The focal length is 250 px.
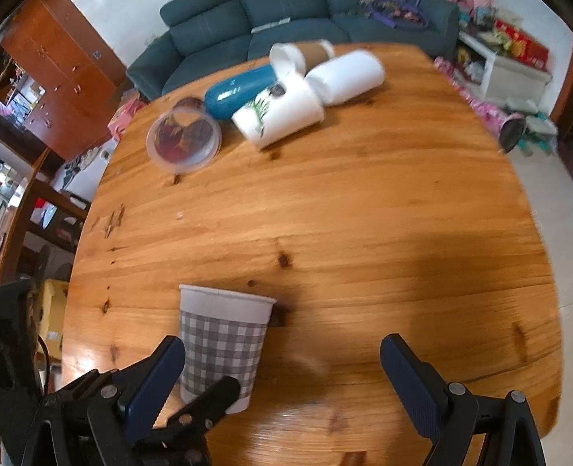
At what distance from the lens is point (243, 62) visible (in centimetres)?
114.0

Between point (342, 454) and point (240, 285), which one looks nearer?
point (342, 454)

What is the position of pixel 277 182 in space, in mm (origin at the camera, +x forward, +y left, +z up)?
(251, 9, 51)

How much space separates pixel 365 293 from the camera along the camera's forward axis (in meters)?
0.182

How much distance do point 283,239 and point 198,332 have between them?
11.1 centimetres

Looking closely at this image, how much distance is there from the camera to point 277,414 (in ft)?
0.506

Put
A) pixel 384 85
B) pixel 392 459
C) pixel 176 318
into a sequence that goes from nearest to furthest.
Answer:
pixel 392 459, pixel 176 318, pixel 384 85

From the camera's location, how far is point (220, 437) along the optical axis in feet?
0.501

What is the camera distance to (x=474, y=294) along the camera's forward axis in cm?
15.6

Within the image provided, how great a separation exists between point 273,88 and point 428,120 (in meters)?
0.186

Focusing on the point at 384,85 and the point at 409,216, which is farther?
the point at 384,85

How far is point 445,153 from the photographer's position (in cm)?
22.1

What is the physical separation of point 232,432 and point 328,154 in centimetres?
28.1

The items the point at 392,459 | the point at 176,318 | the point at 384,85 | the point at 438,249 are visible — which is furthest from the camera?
the point at 384,85

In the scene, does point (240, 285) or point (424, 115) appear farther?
point (424, 115)

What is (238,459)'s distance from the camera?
0.140 m

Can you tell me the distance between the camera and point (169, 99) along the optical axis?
1.446 ft

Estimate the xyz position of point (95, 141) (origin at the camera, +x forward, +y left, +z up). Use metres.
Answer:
(1.956, 2.006, 1.068)

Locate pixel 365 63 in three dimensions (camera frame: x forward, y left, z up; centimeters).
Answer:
(24.7, -9.7, 21.5)

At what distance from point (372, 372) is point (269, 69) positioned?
0.341m

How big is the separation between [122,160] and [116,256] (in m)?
0.218

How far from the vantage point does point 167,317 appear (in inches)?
8.45

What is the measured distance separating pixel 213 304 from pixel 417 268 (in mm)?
155
